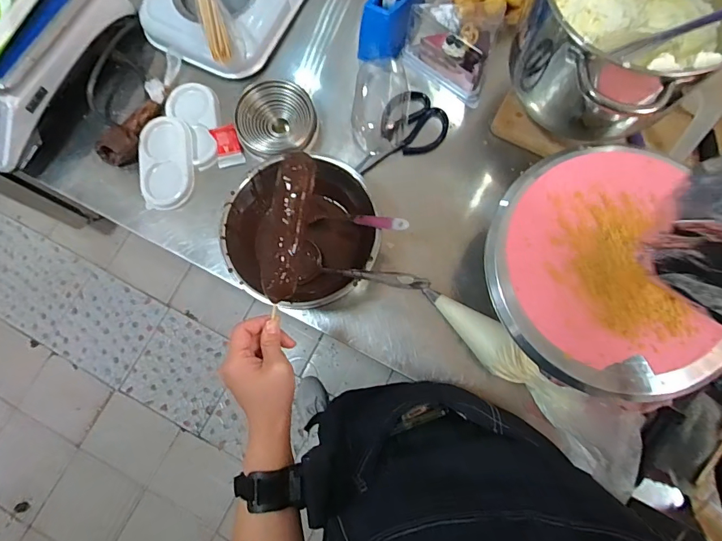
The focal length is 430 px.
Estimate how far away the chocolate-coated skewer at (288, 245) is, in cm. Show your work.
Edges: (293, 152), (272, 319)
Physical span ≈ 17.0 cm
Span in pixels = sqrt((293 - 272)^2 + (319 - 152)^2) = 168 px
Depth = focal length * physical span / span in pixels = 430 * 17.0 / 168 = 43.5 cm
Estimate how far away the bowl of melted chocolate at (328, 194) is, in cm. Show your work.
Edges: (218, 233), (380, 232)
Physical span ≈ 22.8 cm
Span in pixels = sqrt((380 - 218)^2 + (233 - 232)^2) = 162 px
Depth = focal length * physical span / span in pixels = 430 * 22.8 / 162 = 60.5 cm
